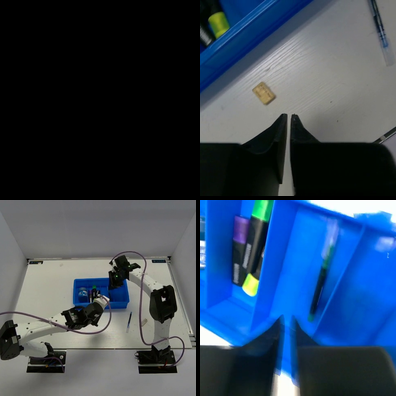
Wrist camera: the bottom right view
Query: Determine the left-right offset of the markers near (251, 245) from the fingertips.
a: right by 5.1 cm b: left by 5.1 cm
Result: b
Query: What is the projected distance from the fingertips to the markers near (251, 245) along the approach direction?
a: 6.2 cm b: 10.8 cm c: 2.1 cm d: 3.6 cm
Result: b
